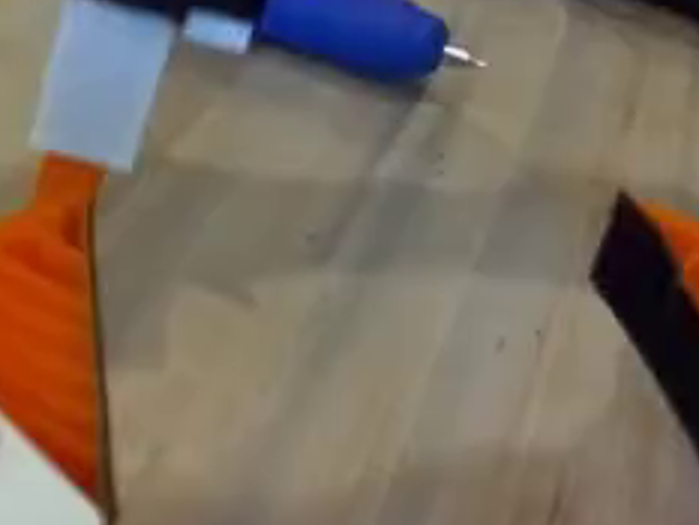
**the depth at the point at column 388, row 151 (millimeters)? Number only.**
564

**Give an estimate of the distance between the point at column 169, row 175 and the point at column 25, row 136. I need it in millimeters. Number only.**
68

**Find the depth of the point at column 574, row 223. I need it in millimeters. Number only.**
560

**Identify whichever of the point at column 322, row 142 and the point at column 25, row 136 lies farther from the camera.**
point at column 322, row 142

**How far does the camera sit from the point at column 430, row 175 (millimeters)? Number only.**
557

